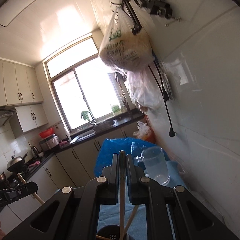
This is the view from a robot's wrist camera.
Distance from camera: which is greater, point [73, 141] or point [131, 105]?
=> Point [131, 105].
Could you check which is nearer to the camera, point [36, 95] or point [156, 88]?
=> Point [156, 88].
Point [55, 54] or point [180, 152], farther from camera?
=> Point [55, 54].
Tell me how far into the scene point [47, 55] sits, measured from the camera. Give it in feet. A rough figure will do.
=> Around 6 ft.
